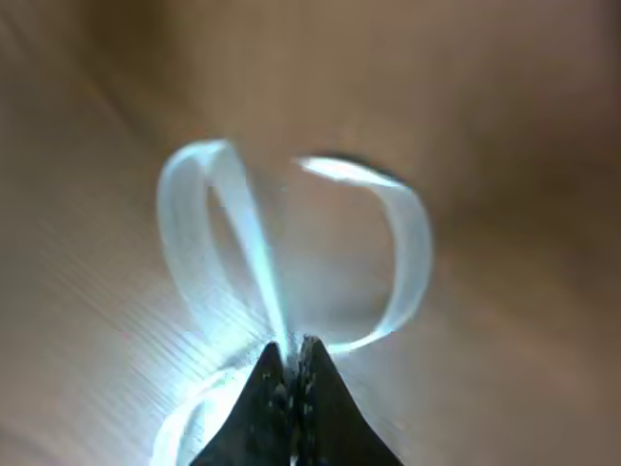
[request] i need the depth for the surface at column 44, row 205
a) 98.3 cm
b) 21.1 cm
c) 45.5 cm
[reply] b
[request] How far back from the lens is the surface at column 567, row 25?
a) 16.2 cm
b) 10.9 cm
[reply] a
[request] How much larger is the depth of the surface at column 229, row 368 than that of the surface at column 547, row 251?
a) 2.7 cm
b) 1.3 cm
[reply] a
